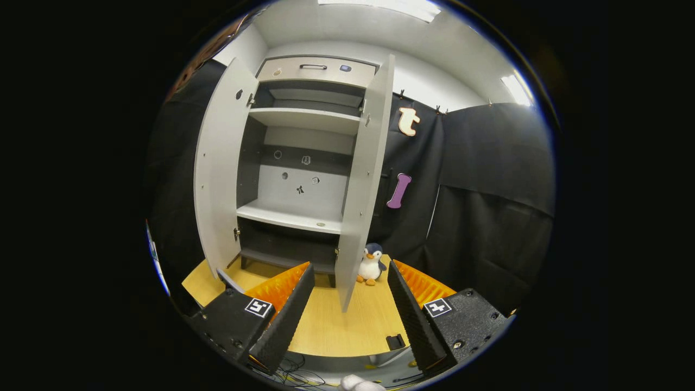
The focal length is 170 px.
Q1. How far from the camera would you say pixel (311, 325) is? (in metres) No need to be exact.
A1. 0.41 metres

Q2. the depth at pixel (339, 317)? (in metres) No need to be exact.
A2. 0.48 metres

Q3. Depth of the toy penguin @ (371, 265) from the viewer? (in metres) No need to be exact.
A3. 0.72 metres

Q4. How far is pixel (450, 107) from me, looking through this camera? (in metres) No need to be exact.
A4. 0.93 metres

